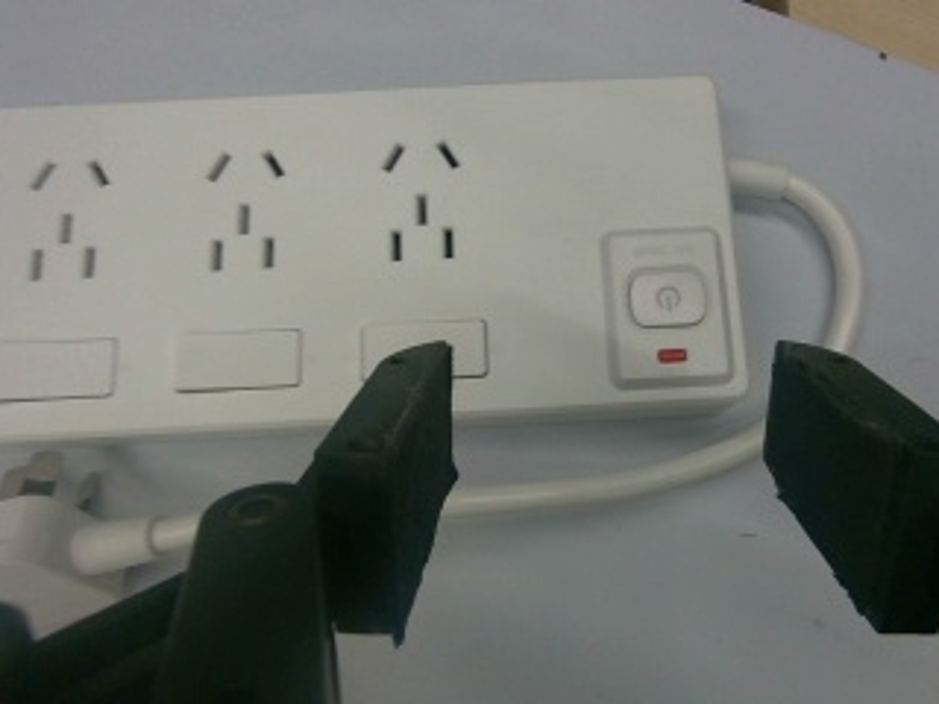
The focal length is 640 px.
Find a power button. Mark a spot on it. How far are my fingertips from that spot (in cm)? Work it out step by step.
Where the fingertips would meet: pixel (604, 388), depth: about 11.2 cm
Power button: pixel (664, 288), depth: about 15.1 cm
Ahead = object depth - fingertip depth = 15.1 - 11.2 = 3.9 cm
Right of the fingertips: about 1.7 cm
Down from the fingertips: about -2.1 cm
Straight-line distance = sqrt(ahead^2 + right^2 + down^2) = sqrt(3.9^2 + 1.7^2 + (-2.1)^2) = 4.7 cm
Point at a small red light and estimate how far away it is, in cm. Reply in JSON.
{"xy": [673, 356], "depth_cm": 14.8}
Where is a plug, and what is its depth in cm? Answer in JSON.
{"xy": [4, 564], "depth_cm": 13.1}
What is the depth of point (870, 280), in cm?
17.8
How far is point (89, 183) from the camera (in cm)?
15.9
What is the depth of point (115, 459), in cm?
17.0
